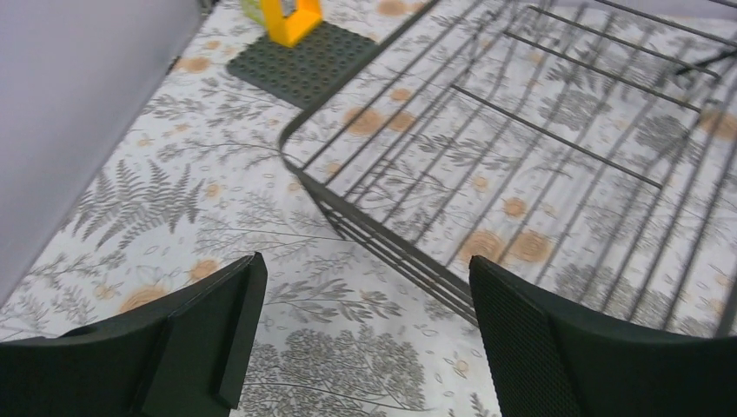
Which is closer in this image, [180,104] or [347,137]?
[347,137]

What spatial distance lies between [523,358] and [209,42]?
0.511 metres

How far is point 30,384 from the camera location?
50mm

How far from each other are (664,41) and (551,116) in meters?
0.196

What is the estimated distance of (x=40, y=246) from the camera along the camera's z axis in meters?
0.343

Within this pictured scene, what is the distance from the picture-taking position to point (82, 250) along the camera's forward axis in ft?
1.078

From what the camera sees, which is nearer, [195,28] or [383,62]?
[383,62]

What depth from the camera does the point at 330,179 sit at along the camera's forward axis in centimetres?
35.0

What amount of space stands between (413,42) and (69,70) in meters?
0.370

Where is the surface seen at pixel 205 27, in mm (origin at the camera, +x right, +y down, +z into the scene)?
(-215, -241, 482)

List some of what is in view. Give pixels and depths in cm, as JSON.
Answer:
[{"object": "yellow-orange block", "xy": [290, 17], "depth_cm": 44.7}, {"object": "flat dark square plate", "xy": [308, 65], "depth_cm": 42.4}]

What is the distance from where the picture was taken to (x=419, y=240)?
320mm

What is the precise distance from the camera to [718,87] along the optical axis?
0.395 meters

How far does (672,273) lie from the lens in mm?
296

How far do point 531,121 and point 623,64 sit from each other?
14.6 centimetres

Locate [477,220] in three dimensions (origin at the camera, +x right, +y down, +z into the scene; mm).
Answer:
(94, 7, 328)

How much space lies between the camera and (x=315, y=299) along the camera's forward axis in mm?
298
